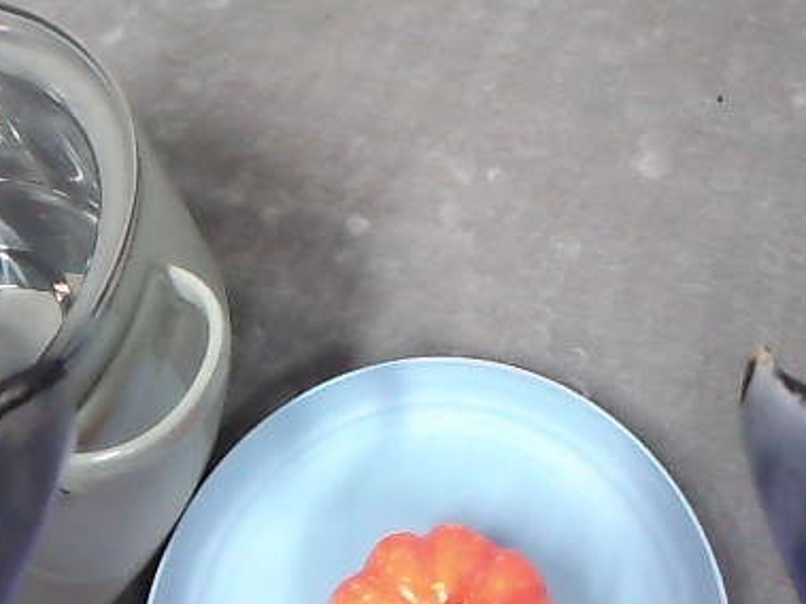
**What do the fingertips have to move, sideways, up/down and forward/back, to reach the plate at pixel x=349, y=479?
a) right: 0.9 inches; down: 6.7 inches; forward: 7.9 inches b) left: 0.9 inches; up: 6.7 inches; forward: 7.9 inches c) right: 0.9 inches; up: 6.7 inches; forward: 7.9 inches d) left: 0.9 inches; down: 6.7 inches; forward: 7.9 inches**
d)

**What do the fingertips have to move, sideways, up/down and forward/back, to reach the pumpkin at pixel x=403, y=588?
a) left: 0.1 inches; down: 5.9 inches; forward: 4.8 inches b) left: 0.1 inches; up: 5.9 inches; forward: 4.8 inches**
a)

